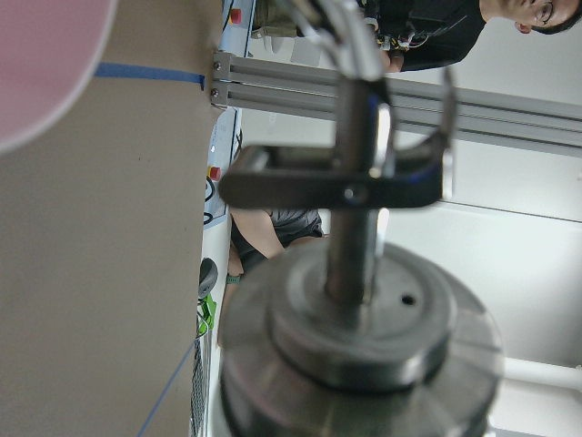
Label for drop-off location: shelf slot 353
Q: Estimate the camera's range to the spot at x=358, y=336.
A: ~11.9 cm
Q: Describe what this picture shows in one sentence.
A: A sideways view from a robot's wrist shows a metal gripper close up over a brown work surface marked with blue tape, with a pink object at the edge and people in the background.
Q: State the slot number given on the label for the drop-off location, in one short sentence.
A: The drop-off location is shelf slot 353.
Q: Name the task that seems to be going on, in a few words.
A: Operating a robot gripper at a table
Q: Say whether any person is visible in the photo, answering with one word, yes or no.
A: Yes
